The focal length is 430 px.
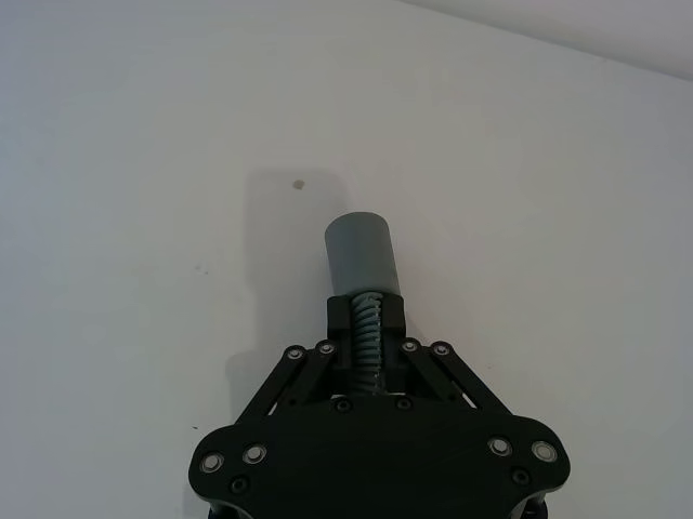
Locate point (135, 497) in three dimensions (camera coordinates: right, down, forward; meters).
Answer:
(-0.075, 0.085, 0.149)

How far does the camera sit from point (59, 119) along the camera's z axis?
0.212 metres

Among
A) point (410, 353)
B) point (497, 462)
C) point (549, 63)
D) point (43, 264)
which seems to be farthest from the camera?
point (549, 63)

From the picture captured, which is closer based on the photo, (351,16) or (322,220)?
(322,220)

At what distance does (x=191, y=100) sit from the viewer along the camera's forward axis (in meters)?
0.221

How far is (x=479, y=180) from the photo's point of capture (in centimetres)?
20.8

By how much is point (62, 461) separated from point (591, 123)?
0.934ft

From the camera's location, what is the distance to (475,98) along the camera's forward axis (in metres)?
0.230

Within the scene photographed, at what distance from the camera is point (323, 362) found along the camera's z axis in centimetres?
14.7

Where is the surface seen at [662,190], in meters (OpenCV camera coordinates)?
(0.155, -0.034, 0.209)

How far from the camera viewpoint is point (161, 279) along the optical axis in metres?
0.181

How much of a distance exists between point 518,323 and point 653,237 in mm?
83

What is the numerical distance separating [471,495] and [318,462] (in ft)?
0.114

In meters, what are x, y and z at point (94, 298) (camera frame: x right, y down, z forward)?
(-0.106, 0.017, 0.177)

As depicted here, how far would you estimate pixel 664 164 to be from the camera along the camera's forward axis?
215mm

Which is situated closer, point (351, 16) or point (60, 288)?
point (60, 288)

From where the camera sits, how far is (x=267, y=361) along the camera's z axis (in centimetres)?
17.0

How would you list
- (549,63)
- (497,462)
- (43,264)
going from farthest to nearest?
(549,63), (43,264), (497,462)

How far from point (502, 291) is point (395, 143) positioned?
3.54 inches

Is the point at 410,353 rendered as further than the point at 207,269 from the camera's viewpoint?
No

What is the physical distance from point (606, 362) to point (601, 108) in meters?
0.140

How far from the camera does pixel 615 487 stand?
0.157 meters

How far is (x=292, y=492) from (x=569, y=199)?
0.183m
